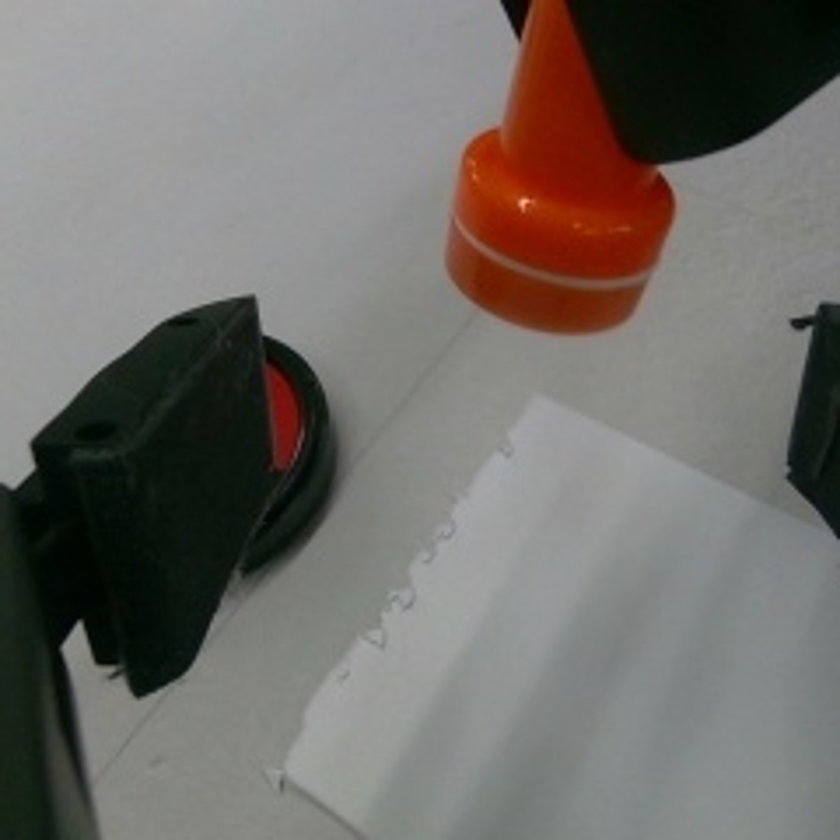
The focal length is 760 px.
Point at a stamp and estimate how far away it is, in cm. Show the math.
Pixel: (558, 194)
Edges: (481, 137), (670, 222)
Apparent size = √((670 − 481)² + (222 − 137)²) = 207 px
Actual size ≈ 2.3 cm
Depth = focal length × actual size / apparent size = 760 × 2.3 / 207 = 8.4 cm
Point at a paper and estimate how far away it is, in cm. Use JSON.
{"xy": [652, 645], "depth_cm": 16.3}
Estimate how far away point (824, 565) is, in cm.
17.0
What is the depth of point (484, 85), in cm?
27.4
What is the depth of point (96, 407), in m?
0.076
